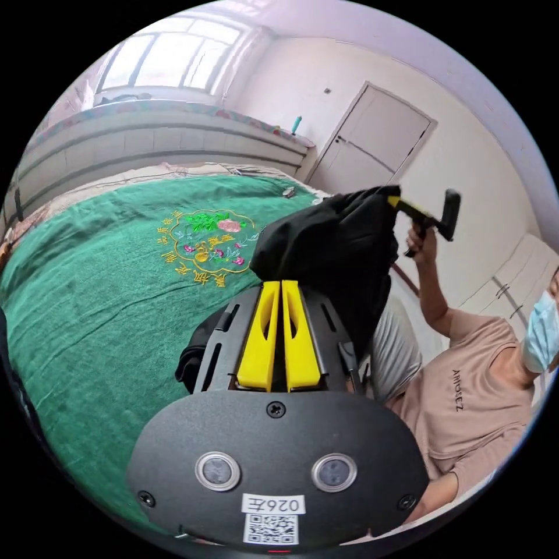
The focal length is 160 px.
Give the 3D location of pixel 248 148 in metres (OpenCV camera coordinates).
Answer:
(-0.376, -1.517, 1.425)

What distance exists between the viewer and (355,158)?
1886 millimetres

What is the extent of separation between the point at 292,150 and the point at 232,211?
2.285 metres

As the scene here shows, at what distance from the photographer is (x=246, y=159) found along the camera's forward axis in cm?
154.5

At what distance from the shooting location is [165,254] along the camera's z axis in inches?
11.80

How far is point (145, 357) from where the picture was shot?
6.82 inches

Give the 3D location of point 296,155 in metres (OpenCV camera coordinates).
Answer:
(0.217, -2.020, 2.083)

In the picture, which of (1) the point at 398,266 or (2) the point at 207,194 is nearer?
(2) the point at 207,194

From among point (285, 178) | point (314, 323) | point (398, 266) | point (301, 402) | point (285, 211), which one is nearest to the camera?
point (301, 402)

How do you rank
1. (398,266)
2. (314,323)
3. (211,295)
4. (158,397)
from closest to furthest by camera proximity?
(314,323) < (158,397) < (211,295) < (398,266)

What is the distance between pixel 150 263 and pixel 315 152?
9.608ft

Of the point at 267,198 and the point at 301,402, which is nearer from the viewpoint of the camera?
the point at 301,402

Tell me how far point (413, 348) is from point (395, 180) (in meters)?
2.485

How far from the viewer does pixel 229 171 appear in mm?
719

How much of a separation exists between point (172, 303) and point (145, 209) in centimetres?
31.8

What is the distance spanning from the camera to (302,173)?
2.430 metres

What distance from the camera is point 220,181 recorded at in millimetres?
579

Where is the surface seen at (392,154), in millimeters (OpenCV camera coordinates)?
(1568, -1856, 1563)

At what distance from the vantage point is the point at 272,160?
1.844 m

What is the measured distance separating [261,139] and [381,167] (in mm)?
1718

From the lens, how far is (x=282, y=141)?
65.16 inches

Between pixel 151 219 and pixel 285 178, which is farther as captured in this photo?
pixel 285 178

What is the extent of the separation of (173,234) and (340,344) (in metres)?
0.424
